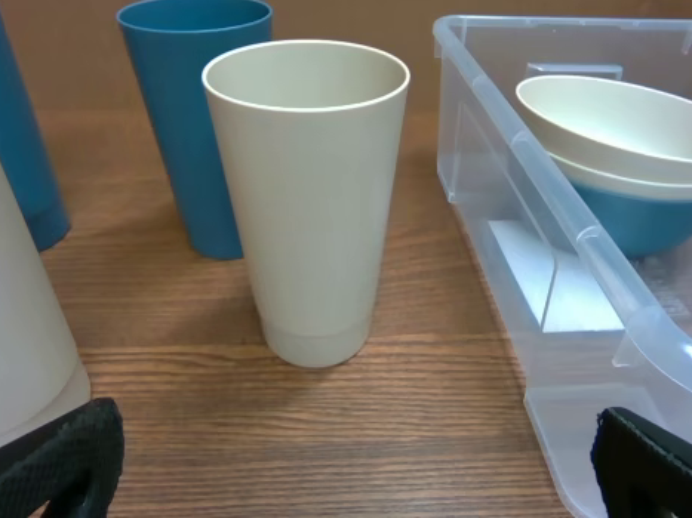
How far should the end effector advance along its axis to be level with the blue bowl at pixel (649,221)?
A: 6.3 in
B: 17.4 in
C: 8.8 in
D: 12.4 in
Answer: C
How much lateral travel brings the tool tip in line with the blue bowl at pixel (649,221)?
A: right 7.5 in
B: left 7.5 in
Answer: A
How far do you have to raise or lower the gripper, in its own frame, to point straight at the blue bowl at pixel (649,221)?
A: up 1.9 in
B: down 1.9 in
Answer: B
